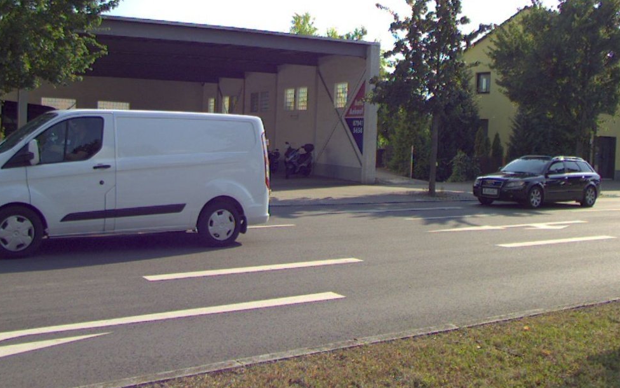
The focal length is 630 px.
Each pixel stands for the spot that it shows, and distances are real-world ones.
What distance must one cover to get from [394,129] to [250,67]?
8.55 meters

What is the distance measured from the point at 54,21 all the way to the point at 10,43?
1.23 meters

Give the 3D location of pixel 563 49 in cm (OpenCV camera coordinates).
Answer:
(913, -505, 2336)

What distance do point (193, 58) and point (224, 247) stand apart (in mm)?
20652

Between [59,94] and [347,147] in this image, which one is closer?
[347,147]

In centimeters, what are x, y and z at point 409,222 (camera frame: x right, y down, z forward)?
(190, 52, 1241)

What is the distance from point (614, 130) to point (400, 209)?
2502cm

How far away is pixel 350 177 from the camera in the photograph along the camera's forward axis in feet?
79.8

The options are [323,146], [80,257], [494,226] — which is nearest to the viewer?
[80,257]

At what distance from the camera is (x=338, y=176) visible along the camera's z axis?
2422cm

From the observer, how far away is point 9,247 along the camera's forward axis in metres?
8.21

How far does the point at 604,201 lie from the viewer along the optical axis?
19.6 m

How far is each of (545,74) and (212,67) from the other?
1693 centimetres

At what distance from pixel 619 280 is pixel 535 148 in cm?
2544

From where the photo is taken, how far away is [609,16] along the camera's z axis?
81.1ft

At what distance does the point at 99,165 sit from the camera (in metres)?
8.34

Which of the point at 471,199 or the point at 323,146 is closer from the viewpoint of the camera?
the point at 471,199

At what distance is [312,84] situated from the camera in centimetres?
2752

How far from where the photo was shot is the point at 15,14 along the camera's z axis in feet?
41.0

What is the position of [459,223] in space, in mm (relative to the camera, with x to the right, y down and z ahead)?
(2879, 541, 12581)

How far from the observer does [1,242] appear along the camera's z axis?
28.2ft

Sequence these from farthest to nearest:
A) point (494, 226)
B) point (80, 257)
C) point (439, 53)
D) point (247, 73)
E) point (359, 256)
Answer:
point (247, 73) → point (439, 53) → point (494, 226) → point (359, 256) → point (80, 257)

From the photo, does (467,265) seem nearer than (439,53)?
Yes
